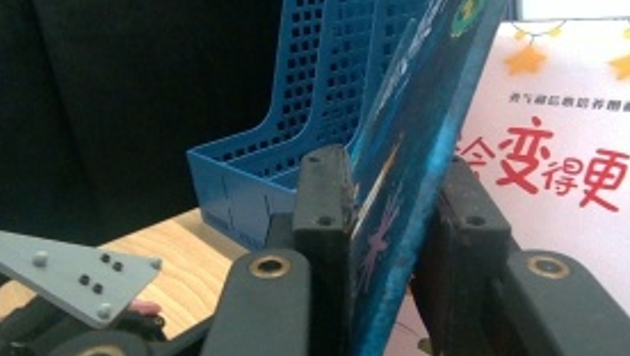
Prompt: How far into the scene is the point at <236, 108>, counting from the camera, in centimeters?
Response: 142.9 cm

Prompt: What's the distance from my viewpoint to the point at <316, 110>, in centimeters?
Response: 56.2 cm

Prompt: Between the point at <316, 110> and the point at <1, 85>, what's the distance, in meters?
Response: 0.883 m

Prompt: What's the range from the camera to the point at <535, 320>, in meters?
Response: 0.061 m

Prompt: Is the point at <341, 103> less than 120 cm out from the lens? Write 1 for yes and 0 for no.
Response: 1

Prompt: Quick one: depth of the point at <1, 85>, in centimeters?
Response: 110.3 cm

